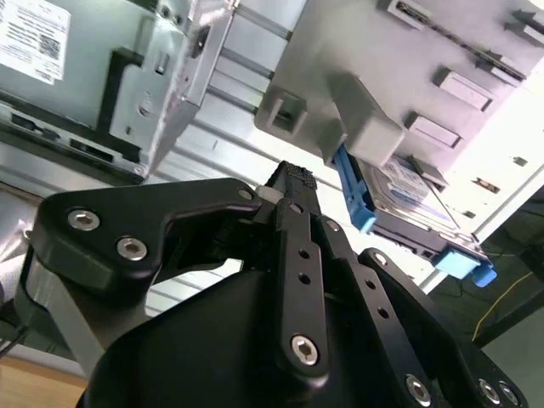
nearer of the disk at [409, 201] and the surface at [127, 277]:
The surface at [127, 277].
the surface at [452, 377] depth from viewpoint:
8 cm.
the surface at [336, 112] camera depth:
35 cm.
